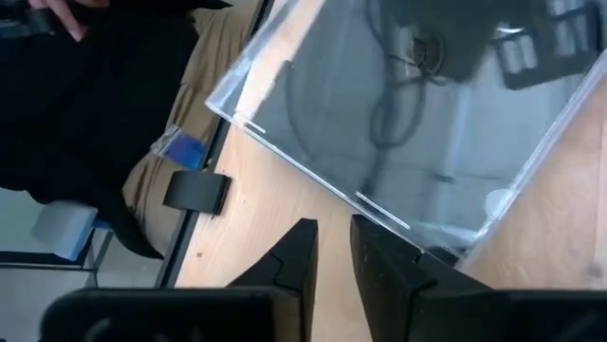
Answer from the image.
Question: In terms of depth, which comes first from the camera: the spot at pixel 259,274 or the spot at pixel 202,215?
Answer: Of the spot at pixel 259,274 and the spot at pixel 202,215, the one in front from the camera's view is the spot at pixel 259,274.

Question: Say the depth of the spot at pixel 348,201.
Answer: The spot at pixel 348,201 appears at a camera distance of 14.6 cm.

Question: How far away does the spot at pixel 218,121 sit from the point where this was shot?
Answer: Measured from the camera, the spot at pixel 218,121 is 22.2 cm away.

Question: how far away is the spot at pixel 313,16 from the camera in this shot
Answer: The spot at pixel 313,16 lies at roughly 20.3 cm from the camera.

